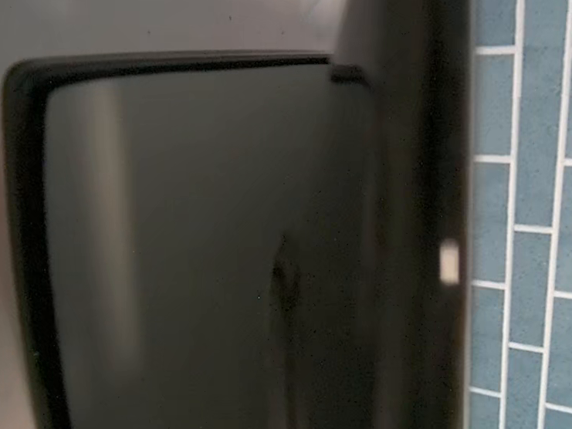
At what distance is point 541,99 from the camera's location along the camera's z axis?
1.408 feet

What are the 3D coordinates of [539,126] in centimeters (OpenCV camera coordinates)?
(22.8, -7.2, 43.6)

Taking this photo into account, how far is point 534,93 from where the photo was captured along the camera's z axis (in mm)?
430

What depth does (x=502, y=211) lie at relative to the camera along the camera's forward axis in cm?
47.6

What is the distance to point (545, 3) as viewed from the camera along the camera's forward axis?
407mm

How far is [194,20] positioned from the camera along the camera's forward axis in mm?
158

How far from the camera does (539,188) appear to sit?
452mm

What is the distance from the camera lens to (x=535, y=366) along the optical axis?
0.505 metres

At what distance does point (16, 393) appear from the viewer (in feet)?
0.390

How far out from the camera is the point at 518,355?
0.511 m
